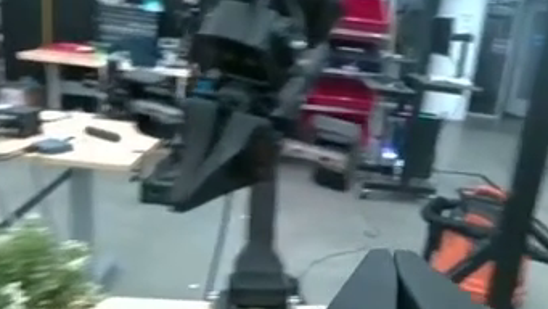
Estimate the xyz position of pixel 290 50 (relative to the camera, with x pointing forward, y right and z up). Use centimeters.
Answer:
(37.3, 1.3, 7.2)

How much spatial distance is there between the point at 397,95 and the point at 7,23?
333.2 centimetres

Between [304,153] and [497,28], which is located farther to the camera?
[497,28]

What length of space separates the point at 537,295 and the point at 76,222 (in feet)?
8.006

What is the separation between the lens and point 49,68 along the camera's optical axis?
446.3 cm

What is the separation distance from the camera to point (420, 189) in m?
4.104

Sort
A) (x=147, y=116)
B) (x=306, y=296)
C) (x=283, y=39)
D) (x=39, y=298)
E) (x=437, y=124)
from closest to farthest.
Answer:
(x=283, y=39) → (x=147, y=116) → (x=39, y=298) → (x=306, y=296) → (x=437, y=124)

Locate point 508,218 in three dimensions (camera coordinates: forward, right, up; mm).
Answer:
(684, 327, -88)

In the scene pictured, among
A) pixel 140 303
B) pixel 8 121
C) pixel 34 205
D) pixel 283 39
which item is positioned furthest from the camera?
pixel 34 205

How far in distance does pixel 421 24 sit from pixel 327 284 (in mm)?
2843

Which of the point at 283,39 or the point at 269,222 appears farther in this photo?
the point at 269,222

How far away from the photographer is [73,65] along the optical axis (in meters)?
4.393

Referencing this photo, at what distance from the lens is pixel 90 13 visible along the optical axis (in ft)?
15.897

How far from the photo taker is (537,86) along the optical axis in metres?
0.634

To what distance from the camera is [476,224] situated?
94.95 inches

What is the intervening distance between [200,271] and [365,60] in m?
2.540

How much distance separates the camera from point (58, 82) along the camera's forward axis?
4.436m

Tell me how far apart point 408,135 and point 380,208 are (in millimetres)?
638

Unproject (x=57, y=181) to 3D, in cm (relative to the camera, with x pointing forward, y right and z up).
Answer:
(351.9, -136.0, -17.6)

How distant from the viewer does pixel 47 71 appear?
4.482 m

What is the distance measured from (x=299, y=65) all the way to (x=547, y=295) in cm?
294.3

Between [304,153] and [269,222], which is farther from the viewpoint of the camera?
[269,222]

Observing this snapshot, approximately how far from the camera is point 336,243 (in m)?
3.268
